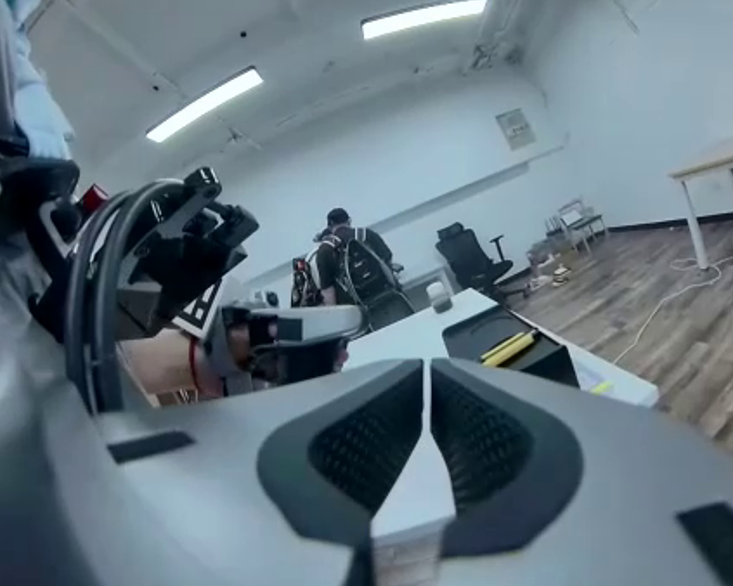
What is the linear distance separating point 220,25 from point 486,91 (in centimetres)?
324.9

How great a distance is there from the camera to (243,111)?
2628 mm

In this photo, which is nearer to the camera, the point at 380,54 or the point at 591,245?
the point at 380,54

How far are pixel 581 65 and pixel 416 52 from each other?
6.808 ft

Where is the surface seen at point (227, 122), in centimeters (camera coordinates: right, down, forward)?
(-175.3, -188.8, 261.1)

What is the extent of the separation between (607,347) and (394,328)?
127.7 centimetres

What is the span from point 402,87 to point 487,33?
1339 mm

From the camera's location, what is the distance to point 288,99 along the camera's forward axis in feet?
8.77

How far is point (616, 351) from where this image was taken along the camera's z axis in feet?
3.55

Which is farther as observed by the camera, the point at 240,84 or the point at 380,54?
the point at 380,54

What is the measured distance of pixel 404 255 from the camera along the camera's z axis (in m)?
3.21

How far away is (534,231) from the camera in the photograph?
2.91 meters

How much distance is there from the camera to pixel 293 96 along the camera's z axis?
8.624ft

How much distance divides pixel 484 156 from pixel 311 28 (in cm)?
251.1

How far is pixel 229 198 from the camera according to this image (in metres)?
3.36

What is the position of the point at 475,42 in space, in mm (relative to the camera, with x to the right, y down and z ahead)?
(1141, -2859, 1950)

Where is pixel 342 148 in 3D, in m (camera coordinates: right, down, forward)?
(-0.374, -1.809, 3.033)

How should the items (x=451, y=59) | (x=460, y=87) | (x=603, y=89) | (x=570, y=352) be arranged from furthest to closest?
1. (x=460, y=87)
2. (x=451, y=59)
3. (x=603, y=89)
4. (x=570, y=352)

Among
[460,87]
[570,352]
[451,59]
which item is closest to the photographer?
[570,352]

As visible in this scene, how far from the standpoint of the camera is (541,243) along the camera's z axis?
2.85 m

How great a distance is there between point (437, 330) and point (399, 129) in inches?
118.74

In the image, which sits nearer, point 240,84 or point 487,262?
point 240,84

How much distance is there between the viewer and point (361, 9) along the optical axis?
159.6cm
